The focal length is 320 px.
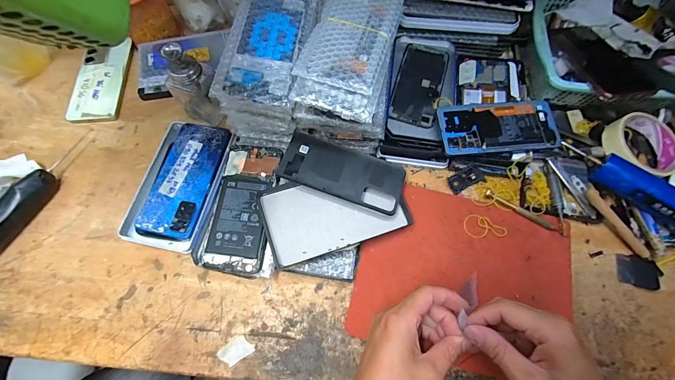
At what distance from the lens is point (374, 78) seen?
0.331 meters

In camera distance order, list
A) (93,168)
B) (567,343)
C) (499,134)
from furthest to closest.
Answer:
(93,168), (499,134), (567,343)

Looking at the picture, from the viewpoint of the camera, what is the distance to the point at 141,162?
1.494 feet

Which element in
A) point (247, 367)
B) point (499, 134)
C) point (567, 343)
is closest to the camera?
point (567, 343)

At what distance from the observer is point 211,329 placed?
37.1 centimetres

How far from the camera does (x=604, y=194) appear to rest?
1.353ft

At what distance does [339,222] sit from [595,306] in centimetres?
31.2

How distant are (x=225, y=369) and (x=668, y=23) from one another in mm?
728

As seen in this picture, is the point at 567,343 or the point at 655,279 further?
the point at 655,279

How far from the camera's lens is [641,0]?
0.439 meters

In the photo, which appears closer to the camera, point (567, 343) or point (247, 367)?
point (567, 343)

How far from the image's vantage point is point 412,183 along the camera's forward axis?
0.434 m

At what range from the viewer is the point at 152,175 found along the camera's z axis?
16.87 inches

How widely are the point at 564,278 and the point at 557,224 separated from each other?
65 millimetres

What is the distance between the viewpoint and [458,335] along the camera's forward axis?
0.307m

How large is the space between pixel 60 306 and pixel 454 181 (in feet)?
1.688

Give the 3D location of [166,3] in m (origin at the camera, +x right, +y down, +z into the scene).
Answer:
(-0.269, -0.293, 0.493)

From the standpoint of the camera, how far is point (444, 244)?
1.305ft

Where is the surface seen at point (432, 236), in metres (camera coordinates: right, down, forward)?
(0.121, 0.058, 0.403)

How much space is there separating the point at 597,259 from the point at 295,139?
1.318ft

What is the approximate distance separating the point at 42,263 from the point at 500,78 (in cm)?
65.6

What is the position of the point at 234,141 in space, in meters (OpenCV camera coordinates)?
(-0.143, -0.068, 0.437)
